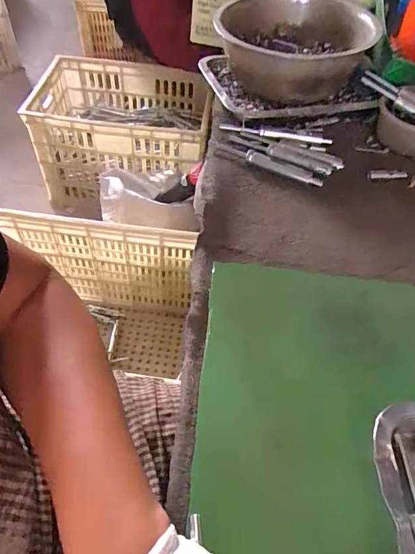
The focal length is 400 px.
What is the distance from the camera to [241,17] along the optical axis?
0.66m

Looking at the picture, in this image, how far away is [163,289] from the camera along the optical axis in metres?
1.01

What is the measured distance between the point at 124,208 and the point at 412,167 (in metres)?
0.67

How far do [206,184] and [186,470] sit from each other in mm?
326

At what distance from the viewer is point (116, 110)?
1.35 metres

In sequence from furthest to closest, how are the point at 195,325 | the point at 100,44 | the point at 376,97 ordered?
the point at 100,44 → the point at 376,97 → the point at 195,325

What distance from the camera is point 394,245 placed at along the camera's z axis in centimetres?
47.1

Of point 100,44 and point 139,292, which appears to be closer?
point 139,292

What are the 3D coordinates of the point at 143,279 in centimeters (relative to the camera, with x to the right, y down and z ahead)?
(-15.9, 0.8, 99.0)

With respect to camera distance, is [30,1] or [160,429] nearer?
[160,429]

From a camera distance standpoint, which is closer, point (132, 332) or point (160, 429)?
point (160, 429)

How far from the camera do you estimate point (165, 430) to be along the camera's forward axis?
0.44 meters

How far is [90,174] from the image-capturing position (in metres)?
1.21

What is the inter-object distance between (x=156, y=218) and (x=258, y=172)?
501mm

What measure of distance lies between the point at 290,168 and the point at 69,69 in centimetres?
105.0

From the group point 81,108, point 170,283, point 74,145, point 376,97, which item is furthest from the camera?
point 81,108

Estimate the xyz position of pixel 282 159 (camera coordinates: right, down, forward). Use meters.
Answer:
(0.098, -0.153, 0.547)

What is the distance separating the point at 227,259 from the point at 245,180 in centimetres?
13.8

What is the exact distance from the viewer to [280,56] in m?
0.53

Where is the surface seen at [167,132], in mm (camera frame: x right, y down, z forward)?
(-104, -372, 1066)

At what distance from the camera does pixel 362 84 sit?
24.57 inches

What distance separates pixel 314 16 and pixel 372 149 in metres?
0.23

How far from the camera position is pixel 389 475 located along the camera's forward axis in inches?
11.02
